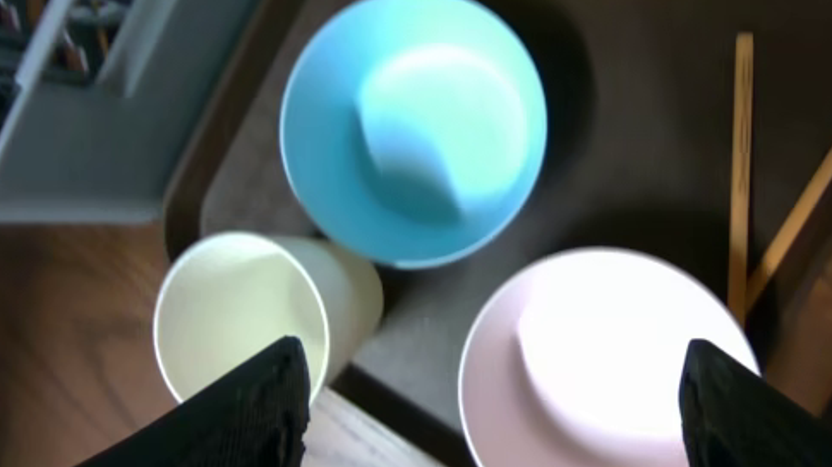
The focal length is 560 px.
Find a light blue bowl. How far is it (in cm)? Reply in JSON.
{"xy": [414, 102], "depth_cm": 28.3}
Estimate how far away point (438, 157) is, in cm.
28.2
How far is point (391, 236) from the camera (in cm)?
26.4
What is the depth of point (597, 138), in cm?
27.1
